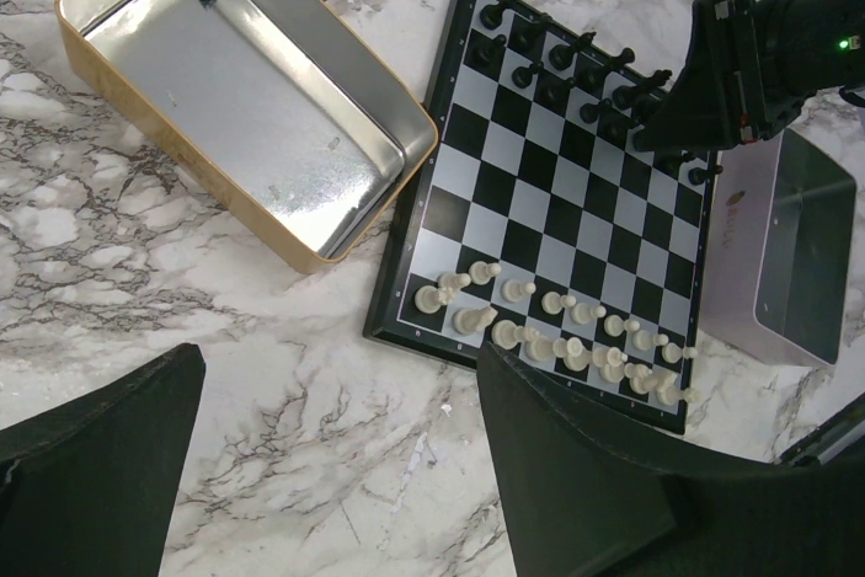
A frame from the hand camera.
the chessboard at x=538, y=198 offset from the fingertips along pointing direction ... 21.9 centimetres
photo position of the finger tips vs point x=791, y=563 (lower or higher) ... higher
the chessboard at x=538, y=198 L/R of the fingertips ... right
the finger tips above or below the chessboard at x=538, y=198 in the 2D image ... below
